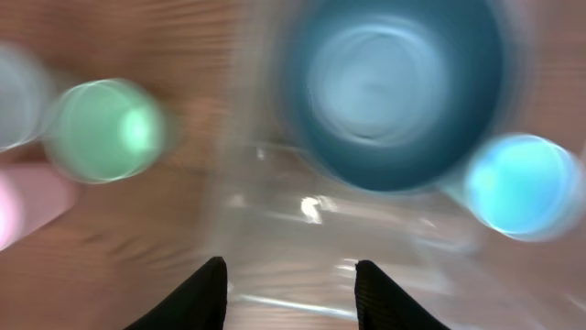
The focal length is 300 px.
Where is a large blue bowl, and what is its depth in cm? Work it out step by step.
Position in the image: (397, 64)
Edges: (281, 95), (505, 95)
Size in the image = 505 - 281 = 224 px
Physical size ≈ 19.2 cm
Depth = focal length × physical size / size in the image = 300 × 19.2 / 224 = 25.7 cm
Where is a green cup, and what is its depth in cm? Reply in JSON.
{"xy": [104, 143], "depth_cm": 27.2}
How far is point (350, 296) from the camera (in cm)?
33.9
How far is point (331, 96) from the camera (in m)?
0.29
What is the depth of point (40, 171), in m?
0.29
